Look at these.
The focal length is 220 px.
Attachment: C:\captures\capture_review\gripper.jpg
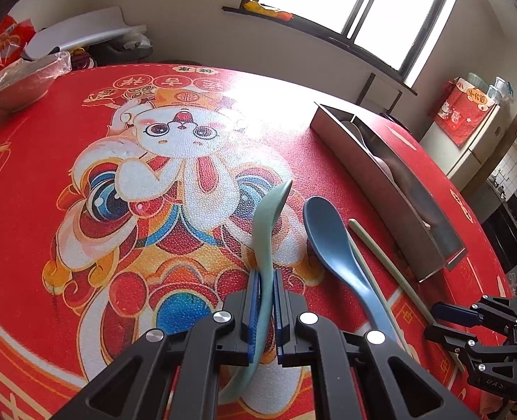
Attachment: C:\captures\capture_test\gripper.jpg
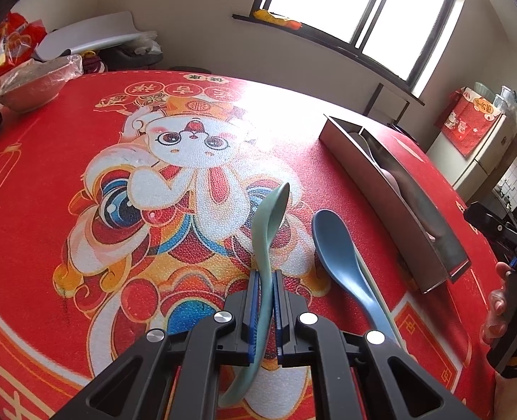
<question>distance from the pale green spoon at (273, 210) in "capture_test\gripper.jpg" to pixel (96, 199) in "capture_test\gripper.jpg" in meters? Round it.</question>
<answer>0.14</answer>
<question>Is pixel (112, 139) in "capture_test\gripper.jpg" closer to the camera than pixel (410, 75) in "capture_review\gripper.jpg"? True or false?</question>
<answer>True</answer>
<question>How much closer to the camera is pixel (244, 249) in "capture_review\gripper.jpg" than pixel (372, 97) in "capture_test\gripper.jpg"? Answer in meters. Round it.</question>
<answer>1.10</answer>
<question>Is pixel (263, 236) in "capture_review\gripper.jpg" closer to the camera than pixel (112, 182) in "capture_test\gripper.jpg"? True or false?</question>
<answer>True</answer>
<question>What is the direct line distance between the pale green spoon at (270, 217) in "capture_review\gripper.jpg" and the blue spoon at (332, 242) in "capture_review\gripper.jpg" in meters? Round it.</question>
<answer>0.05</answer>
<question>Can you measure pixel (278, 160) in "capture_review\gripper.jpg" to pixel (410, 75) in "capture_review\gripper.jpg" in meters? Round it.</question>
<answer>1.91</answer>
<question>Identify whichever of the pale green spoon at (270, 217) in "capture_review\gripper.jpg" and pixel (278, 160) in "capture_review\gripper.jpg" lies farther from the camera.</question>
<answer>pixel (278, 160) in "capture_review\gripper.jpg"</answer>
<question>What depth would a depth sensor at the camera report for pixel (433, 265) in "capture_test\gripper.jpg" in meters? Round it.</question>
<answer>0.15</answer>
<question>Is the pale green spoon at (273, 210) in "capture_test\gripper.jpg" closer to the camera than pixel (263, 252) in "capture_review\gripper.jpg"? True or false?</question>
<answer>False</answer>
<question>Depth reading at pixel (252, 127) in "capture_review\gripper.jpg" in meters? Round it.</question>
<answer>0.26</answer>
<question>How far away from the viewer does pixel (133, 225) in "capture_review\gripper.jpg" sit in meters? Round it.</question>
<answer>0.13</answer>
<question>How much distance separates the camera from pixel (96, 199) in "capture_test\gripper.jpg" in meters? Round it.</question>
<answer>0.14</answer>
